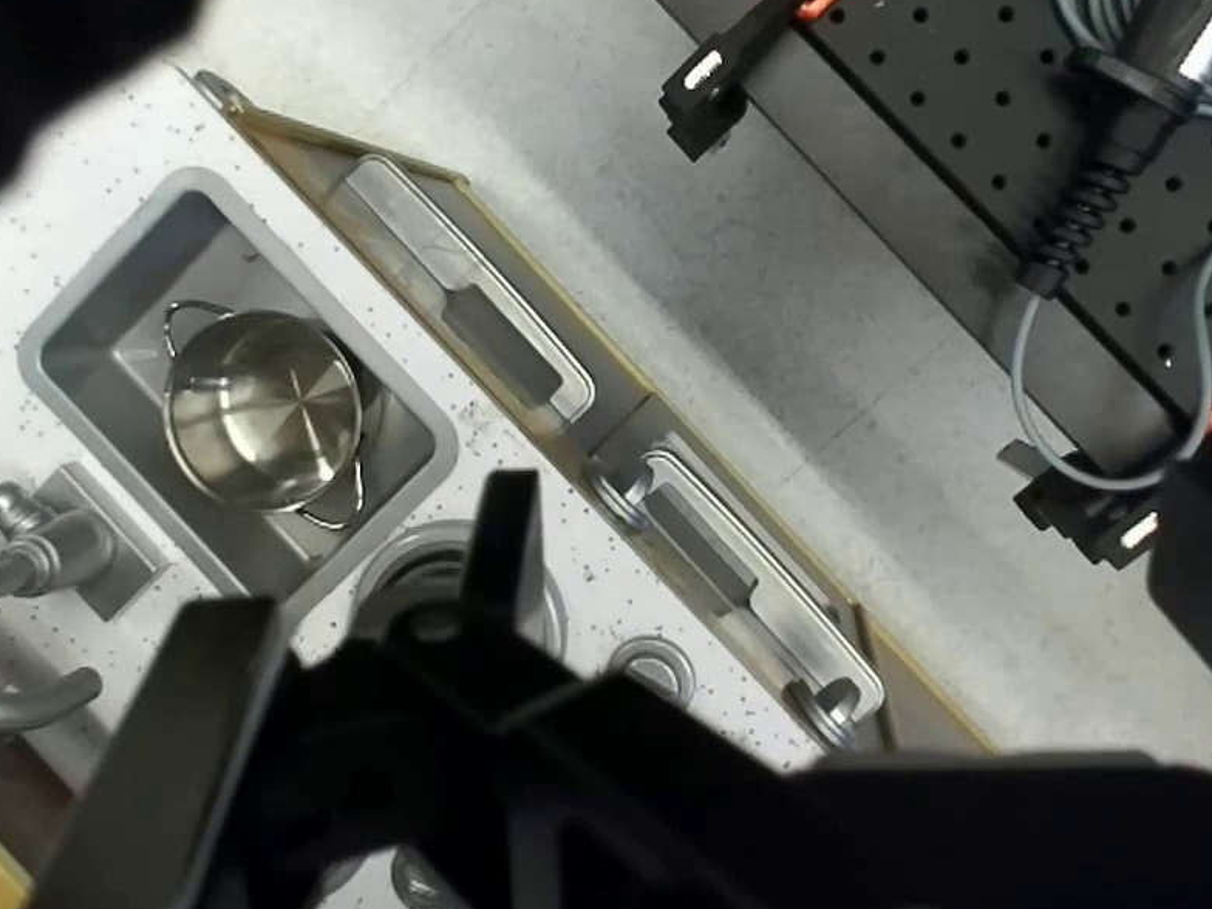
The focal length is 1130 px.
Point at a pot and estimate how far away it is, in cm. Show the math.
Position in the image: (262, 413)
Edges: (163, 403), (364, 412)
Size in the image = sqrt((364 - 163)^2 + (412 - 403)^2) = 201 px
True size: about 13.0 cm
Depth = focal length * true size / size in the image = 1130 * 13.0 / 201 = 73.1 cm
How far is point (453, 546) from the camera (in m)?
0.689
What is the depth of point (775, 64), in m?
0.524
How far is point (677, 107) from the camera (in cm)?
49.0
